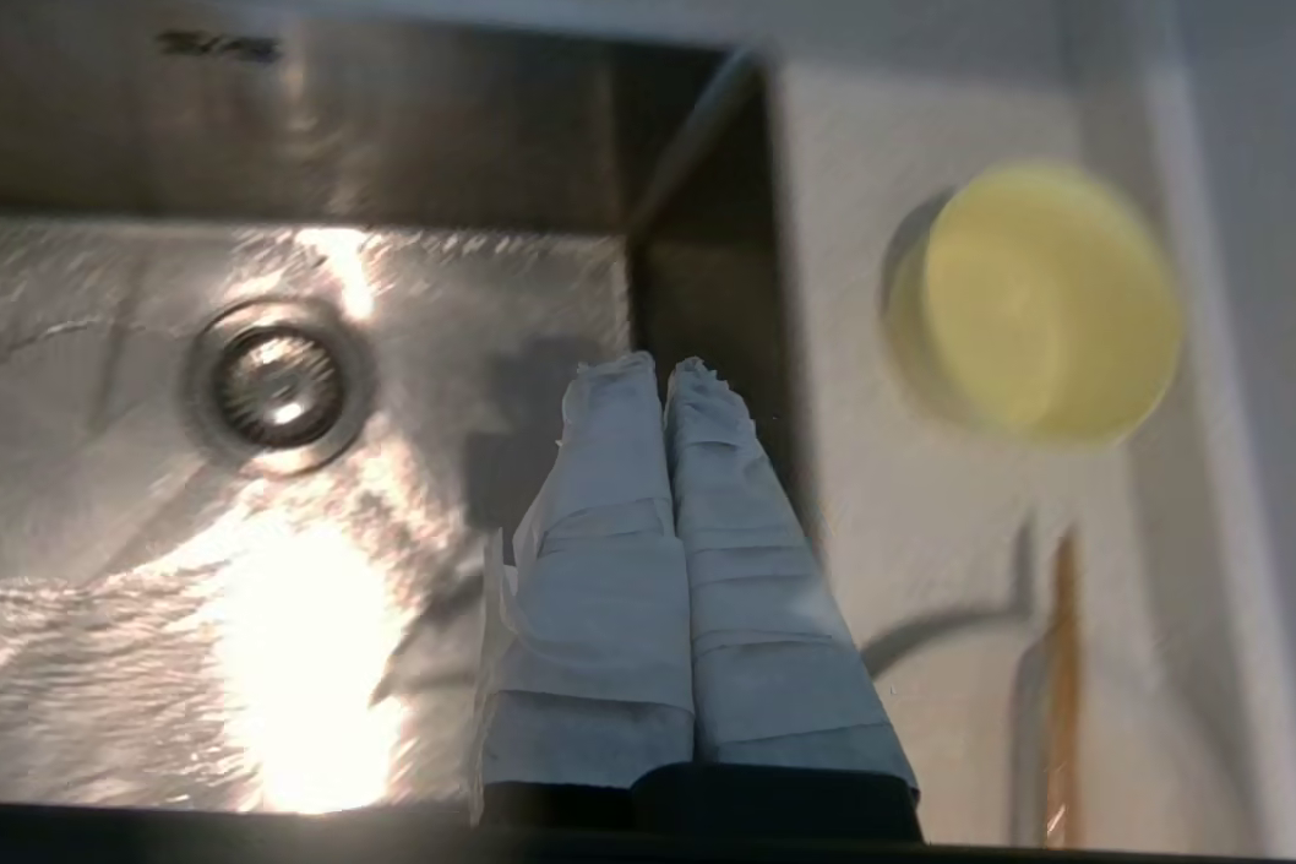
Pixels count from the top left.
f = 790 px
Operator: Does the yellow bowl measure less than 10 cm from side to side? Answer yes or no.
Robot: no
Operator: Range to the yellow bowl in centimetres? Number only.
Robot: 35.7
